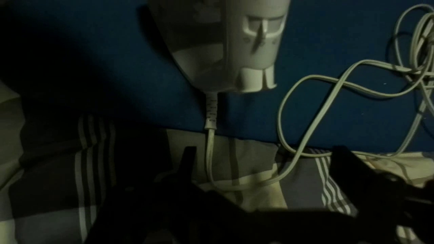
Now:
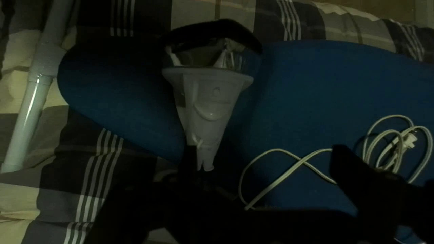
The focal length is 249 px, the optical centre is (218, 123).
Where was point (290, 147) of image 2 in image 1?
[321, 70]
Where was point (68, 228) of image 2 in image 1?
out of view
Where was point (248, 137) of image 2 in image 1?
hidden
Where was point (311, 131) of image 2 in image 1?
[337, 45]
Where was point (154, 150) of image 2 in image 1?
[161, 120]
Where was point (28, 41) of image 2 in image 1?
out of view
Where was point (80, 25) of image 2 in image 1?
out of view
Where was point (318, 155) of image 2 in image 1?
[356, 68]
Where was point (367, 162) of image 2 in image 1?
[405, 63]
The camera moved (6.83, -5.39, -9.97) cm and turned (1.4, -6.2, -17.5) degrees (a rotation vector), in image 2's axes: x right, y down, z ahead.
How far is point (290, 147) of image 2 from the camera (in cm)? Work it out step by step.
Same point in image 1: (321, 70)
Lens distortion: small
With the camera's turn undone = (321, 70) rotated by (-1.4, 6.2, 17.5) degrees = (364, 113)
Shift in x = 364 - 290 = 74 px
Pixels from centre = 364 - 218 = 146 px
Depth = (focal length * move right - pixels from centre * move ahead) / shift = (249 * 6.83 - 146 * (-9.97)) / 74 = (1700.67 - (-1455.62)) / 74 = 3156.29 / 74 = 42.7 cm
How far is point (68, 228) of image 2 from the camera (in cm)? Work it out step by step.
Same point in image 1: out of view, so can't triangulate
Estimated depth: about 36.1 cm
